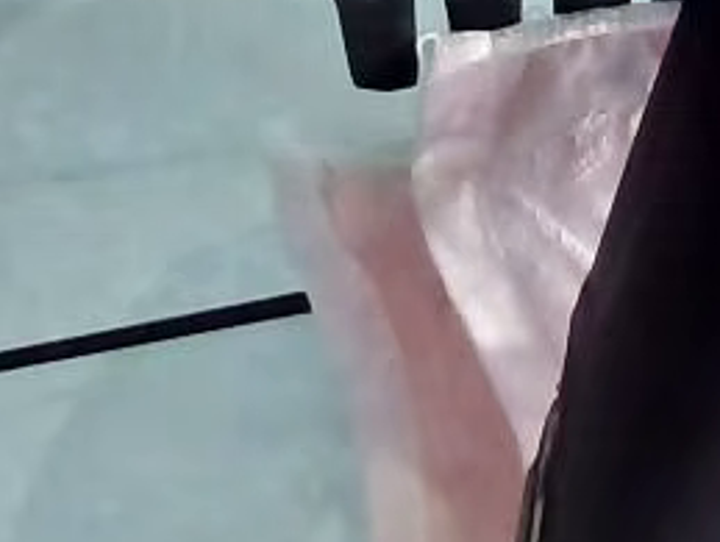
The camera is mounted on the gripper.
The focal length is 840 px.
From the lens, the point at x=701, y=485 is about 5 cm away.
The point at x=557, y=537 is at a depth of 7 cm.
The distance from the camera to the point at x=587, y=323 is 6 cm.
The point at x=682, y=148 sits 5 cm from the camera.
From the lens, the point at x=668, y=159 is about 5 cm away.
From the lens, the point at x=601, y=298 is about 6 cm away.
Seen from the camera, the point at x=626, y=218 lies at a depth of 6 cm.
